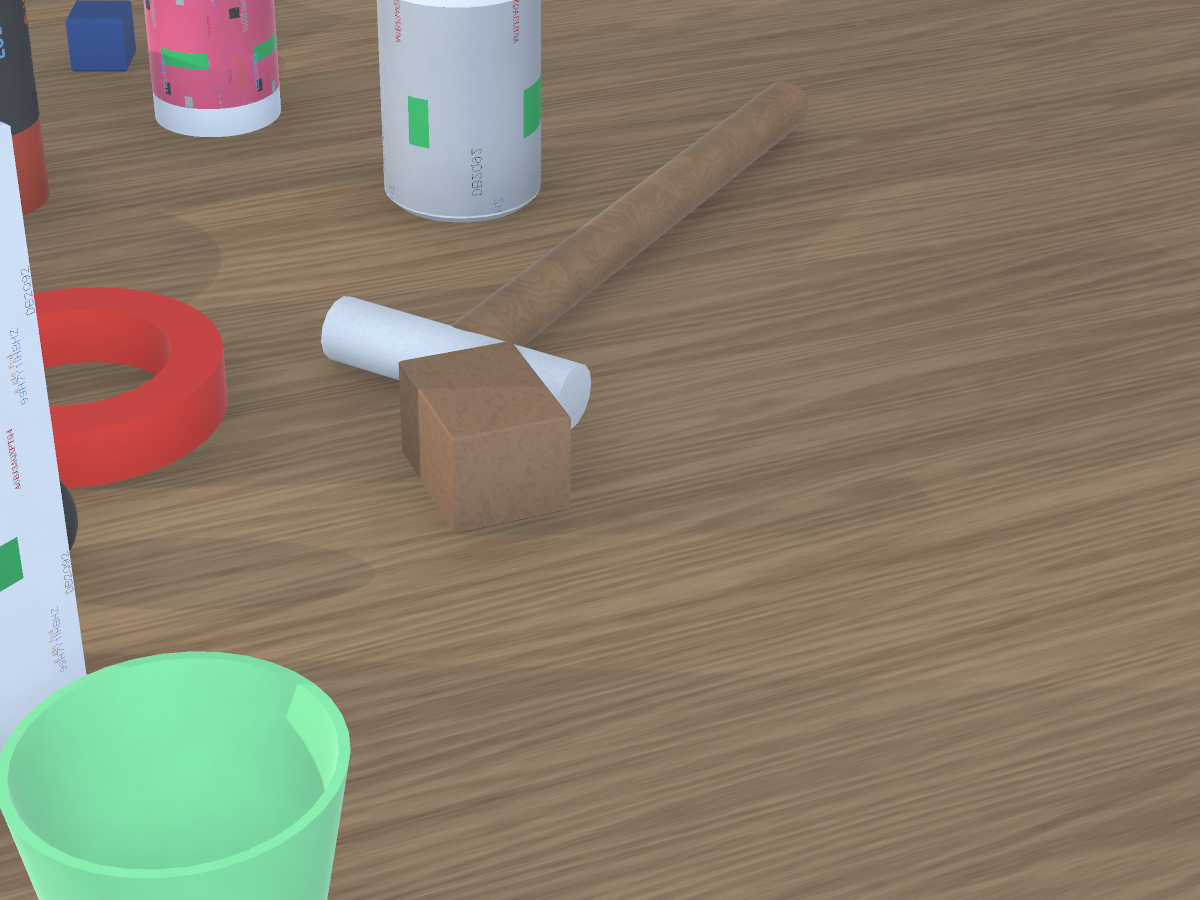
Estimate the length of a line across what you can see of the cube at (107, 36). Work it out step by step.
True span ≈ 3.5 cm
Edges: (67, 36), (134, 36)
Apparent span = 134 - 67 = 67 px
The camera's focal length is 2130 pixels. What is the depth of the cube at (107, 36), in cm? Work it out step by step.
Depth = focal length * true span / apparent span = 2130 * 3.5 / 67 = 111.3 cm
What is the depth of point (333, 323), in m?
0.857
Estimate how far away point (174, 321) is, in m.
0.851
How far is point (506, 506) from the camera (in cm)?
77.0
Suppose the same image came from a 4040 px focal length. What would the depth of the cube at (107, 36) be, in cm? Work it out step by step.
Depth = focal length * true span / apparent span = 4040 * 3.5 / 67 = 211.0 cm
